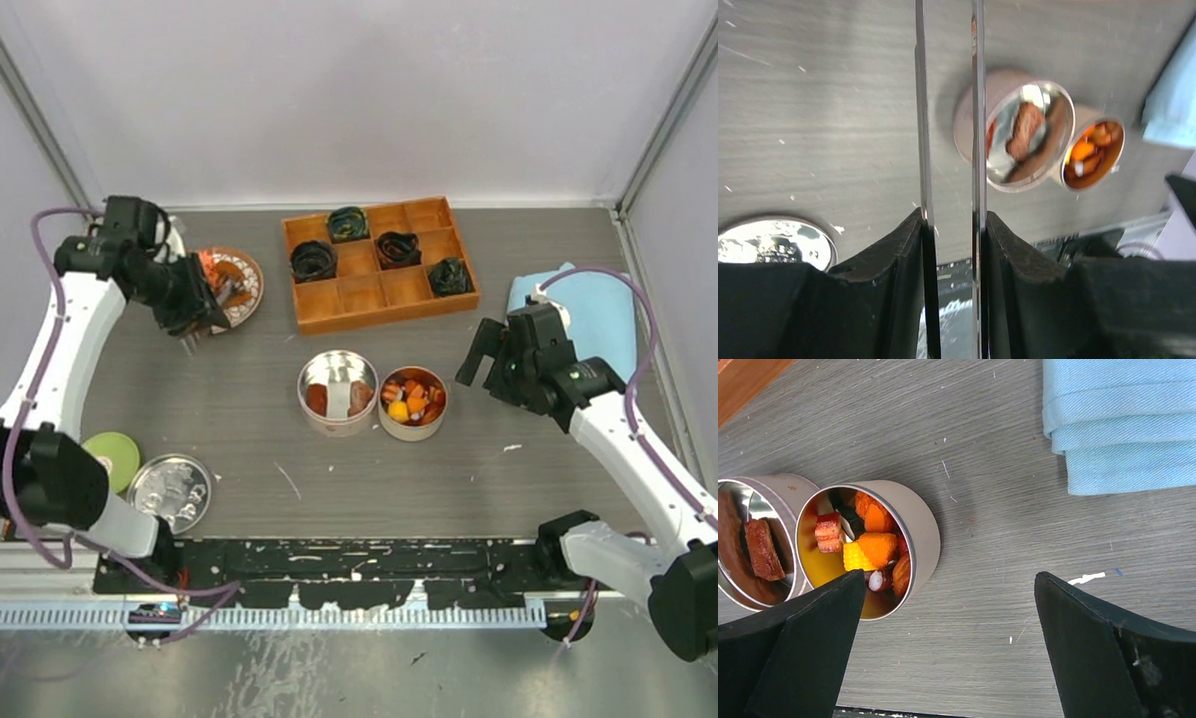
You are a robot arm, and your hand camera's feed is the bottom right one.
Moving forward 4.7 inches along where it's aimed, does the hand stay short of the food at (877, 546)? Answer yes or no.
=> no
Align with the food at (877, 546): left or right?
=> left
